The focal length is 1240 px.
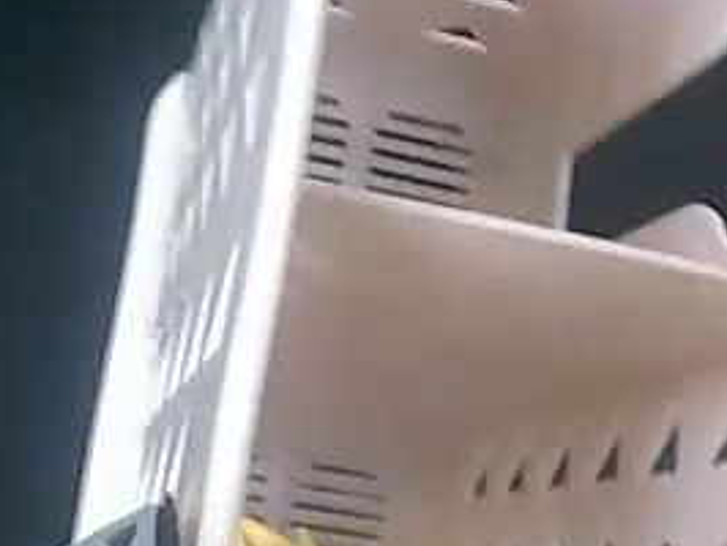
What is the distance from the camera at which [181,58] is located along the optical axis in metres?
0.288

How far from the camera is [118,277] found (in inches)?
11.16

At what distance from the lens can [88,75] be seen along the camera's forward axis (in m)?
0.288

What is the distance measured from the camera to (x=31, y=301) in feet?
0.926

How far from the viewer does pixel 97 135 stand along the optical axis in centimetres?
28.7

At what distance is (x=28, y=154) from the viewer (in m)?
0.286
